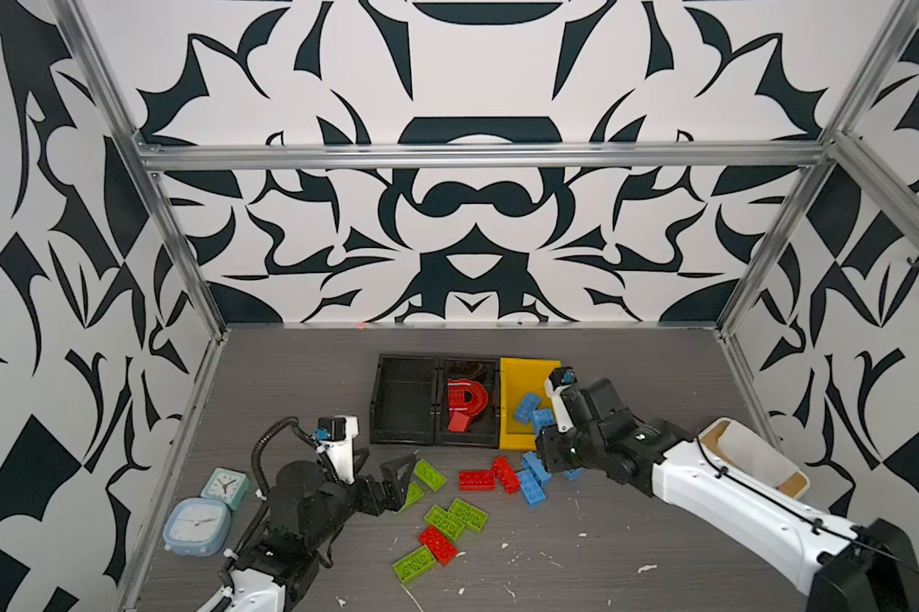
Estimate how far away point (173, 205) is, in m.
1.036
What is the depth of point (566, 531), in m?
0.943
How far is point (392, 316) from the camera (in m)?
1.263
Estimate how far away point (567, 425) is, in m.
0.780
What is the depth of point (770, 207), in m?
1.054
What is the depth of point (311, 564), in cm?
64.3
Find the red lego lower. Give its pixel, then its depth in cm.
(444, 551), 89.8 cm
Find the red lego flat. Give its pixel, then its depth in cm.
(470, 480), 97.7 cm
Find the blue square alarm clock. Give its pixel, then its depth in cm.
(193, 527), 89.5 cm
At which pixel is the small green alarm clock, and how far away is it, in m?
(219, 485), 0.953 m
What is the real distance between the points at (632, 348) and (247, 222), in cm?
89.0
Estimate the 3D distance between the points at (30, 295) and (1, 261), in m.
0.065
